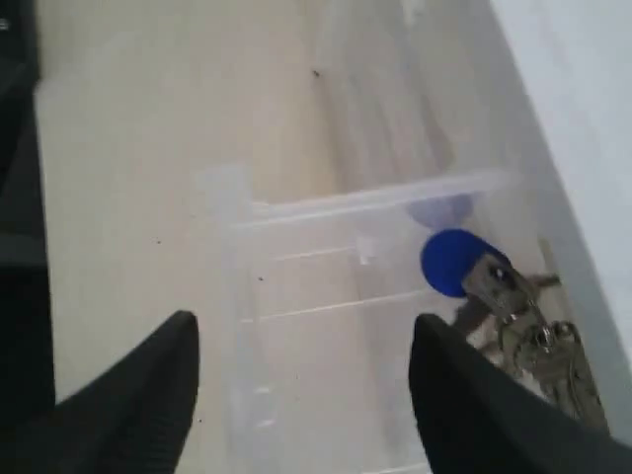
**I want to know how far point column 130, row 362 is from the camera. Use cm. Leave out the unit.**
8.9

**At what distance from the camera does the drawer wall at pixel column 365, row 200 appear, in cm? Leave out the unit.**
38.9

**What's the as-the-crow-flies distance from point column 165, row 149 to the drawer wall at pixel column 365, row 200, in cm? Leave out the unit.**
16.3

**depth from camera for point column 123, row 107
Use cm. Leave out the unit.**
39.1

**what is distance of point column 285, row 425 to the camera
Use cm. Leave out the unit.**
33.1

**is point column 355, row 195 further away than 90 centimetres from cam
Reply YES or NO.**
NO

